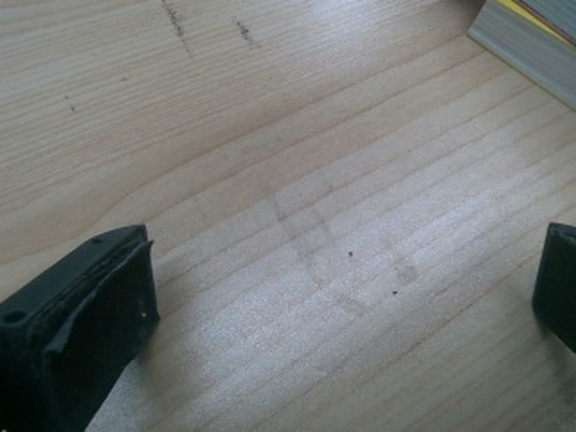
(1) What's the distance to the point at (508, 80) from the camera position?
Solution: 12.6 cm
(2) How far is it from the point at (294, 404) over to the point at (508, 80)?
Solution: 12.0 cm
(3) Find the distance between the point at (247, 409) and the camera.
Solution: 8.7 cm
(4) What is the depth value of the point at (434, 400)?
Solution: 8.6 cm
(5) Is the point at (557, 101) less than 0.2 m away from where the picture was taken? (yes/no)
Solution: Yes
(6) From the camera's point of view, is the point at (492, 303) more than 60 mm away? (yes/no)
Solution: Yes
